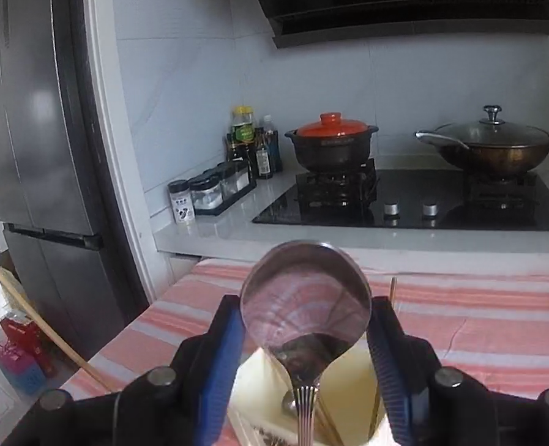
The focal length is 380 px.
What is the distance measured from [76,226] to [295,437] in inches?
38.33

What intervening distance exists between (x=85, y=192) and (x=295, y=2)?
808 mm

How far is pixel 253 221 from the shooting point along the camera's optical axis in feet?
3.027

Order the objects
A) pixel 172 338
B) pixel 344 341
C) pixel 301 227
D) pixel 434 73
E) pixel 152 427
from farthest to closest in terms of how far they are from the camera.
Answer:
pixel 434 73, pixel 301 227, pixel 172 338, pixel 344 341, pixel 152 427

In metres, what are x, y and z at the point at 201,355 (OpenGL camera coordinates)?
(-0.020, -0.035, -0.095)

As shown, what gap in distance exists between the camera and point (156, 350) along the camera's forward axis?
1.954 feet

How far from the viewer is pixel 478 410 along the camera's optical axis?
0.215 ft

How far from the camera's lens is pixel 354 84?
1.153 metres

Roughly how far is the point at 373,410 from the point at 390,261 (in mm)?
389

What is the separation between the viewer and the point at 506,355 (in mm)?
442

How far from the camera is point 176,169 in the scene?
1.035 metres

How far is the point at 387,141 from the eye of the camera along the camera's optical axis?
1182mm

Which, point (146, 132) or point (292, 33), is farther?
point (292, 33)

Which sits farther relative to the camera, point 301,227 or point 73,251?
point 73,251

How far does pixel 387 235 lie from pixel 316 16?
0.709 meters

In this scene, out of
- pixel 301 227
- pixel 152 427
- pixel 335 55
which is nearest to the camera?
pixel 152 427

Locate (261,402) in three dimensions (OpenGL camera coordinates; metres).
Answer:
(-0.018, -0.201, -0.387)

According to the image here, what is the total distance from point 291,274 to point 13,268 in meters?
1.985

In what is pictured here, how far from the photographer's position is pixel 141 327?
0.666 metres

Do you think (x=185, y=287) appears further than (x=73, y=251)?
No

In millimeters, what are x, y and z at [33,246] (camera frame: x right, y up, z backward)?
(-934, -103, -1240)

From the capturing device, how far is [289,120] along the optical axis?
4.243 ft

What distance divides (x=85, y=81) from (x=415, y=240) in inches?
32.35
